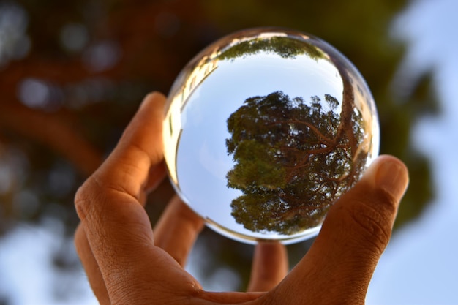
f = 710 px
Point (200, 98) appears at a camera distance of 10.6 in.
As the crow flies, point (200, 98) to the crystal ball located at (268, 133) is 1.2 in.
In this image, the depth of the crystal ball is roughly 10.1 in.
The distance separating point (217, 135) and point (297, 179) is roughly 1.3 in.
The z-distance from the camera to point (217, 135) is 10.3 in.
